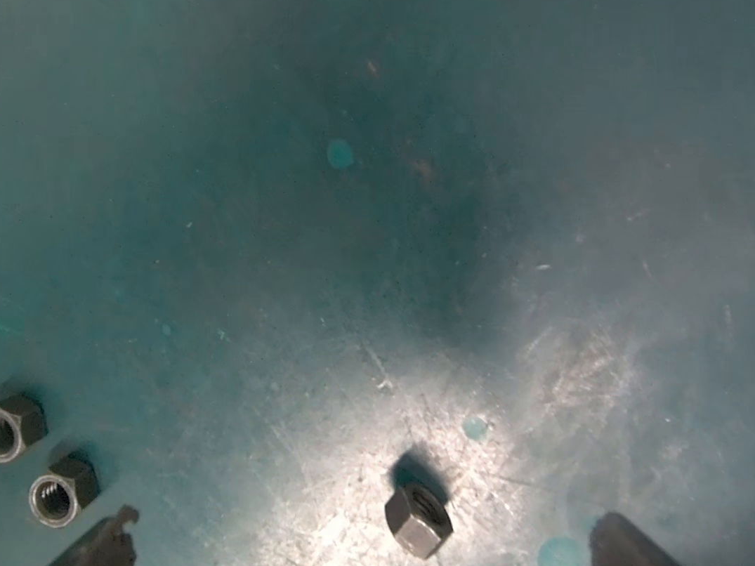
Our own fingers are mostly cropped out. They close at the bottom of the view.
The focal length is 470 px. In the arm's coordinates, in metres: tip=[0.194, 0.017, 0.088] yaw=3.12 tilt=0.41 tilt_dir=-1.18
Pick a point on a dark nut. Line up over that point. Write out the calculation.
Dark nut: pixel (416, 514)
Where the gripper would land: (393, 400)
Error right in the picture ~ 0.010 m
Error up in the picture ~ -0.029 m
Picture right, in the arm's axes = (cos(yaw), sin(yaw)) = (cos(3.12), sin(3.12)) = (-1.000, 0.022)
Picture up, in the arm's axes = (-sin(yaw), cos(yaw)) = (-0.022, -1.000)
Move = error right * picture right + error up * picture up = 0.010 * (-1.000, 0.022) + (-0.029) * (-0.022, -1.000) = (-0.009, 0.029) m
Goal = tip + move = (0.194, 0.017) + (-0.009, 0.029) = (0.185, 0.046) m
Distance to move = sqrt((-0.009)**2 + 0.029**2) = 0.030 m
Lined up to begin with (within 0.02 m)? 0.030 >= 0.02, so no
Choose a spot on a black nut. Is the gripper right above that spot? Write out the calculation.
Black nut: pixel (65, 488)
Where the gripper would land: (393, 400)
Error right in the picture ~ -0.124 m
Error up in the picture ~ -0.035 m
Picture right, in the arm's axes = (cos(yaw), sin(yaw)) = (cos(3.12), sin(3.12)) = (-1.000, 0.022)
Picture up, in the arm's axes = (-sin(yaw), cos(yaw)) = (-0.022, -1.000)
Move = error right * picture right + error up * picture up = -0.124 * (-1.000, 0.022) + (-0.035) * (-0.022, -1.000) = (0.125, 0.032) m
Goal = tip + move = (0.194, 0.017) + (0.125, 0.032) = (0.319, 0.049) m
Distance to move = sqrt(0.125**2 + 0.032**2) = 0.129 m
Lined up (within 0.02 m)? 0.129 >= 0.02, so no
